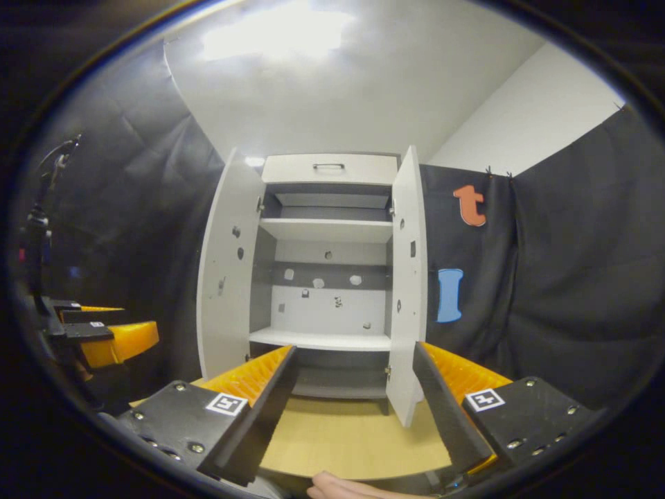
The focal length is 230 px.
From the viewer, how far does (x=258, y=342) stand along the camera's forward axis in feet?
2.08

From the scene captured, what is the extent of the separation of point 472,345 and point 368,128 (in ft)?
8.27

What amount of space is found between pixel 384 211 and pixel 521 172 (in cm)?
116.3

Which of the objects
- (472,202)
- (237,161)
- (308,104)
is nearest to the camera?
(237,161)

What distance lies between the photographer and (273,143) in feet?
7.75

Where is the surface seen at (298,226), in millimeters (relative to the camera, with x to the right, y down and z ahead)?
(-127, -97, 804)

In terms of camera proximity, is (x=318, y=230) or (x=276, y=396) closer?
(x=276, y=396)

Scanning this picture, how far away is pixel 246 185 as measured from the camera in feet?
2.08

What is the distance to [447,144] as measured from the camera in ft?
7.18

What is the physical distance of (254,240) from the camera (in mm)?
724

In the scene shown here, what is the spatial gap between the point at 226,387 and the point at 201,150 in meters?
1.23

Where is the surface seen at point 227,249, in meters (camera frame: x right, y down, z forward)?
(-0.283, 0.000, 0.550)

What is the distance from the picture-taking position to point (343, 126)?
84.18 inches

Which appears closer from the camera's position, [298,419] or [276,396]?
[276,396]

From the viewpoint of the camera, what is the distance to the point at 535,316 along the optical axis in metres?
0.73

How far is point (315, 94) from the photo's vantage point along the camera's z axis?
1.64 m

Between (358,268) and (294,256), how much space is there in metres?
0.30

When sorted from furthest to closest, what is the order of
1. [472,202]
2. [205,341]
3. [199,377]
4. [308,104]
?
[308,104] > [472,202] > [199,377] > [205,341]

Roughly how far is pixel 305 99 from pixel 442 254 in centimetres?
202.4

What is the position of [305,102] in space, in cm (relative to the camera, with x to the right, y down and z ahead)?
(-31.7, -166.1, 175.6)

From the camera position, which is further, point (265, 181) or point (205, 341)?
point (265, 181)

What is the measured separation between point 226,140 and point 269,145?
1.855ft

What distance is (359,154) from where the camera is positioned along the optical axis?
0.79 meters
